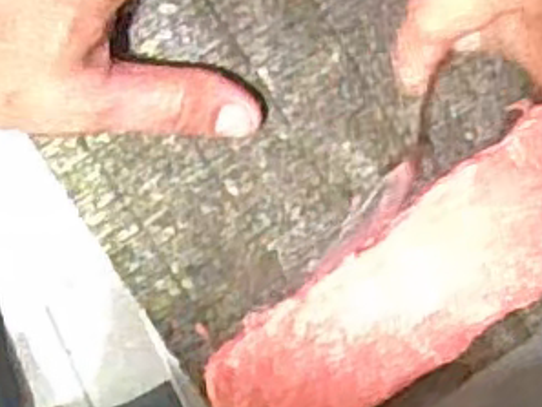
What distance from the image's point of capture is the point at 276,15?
38.3 centimetres

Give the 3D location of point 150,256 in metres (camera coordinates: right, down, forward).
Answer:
(-0.044, 0.019, 0.385)

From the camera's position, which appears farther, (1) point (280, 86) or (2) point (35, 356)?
(2) point (35, 356)

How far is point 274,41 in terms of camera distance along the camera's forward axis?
38.4 cm

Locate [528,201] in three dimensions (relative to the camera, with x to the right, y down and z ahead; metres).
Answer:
(0.097, -0.001, 0.385)

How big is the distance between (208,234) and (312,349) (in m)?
0.057

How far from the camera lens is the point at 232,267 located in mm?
387

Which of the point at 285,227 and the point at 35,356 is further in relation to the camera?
the point at 35,356

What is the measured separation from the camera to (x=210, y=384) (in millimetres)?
381

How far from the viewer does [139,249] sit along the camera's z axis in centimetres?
38.5

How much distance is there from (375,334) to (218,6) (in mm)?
133

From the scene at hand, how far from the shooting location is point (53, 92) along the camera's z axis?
0.354 meters

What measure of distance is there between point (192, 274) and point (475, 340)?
0.356 ft

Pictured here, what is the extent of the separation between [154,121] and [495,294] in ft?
0.462

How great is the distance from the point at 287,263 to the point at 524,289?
3.55 inches

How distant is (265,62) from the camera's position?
0.385 m

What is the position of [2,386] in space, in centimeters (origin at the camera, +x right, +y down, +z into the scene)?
(-29.2, 20.0, 116.2)

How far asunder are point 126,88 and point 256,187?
0.202 ft

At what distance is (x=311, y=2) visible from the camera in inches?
15.20

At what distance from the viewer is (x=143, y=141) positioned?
38.6cm
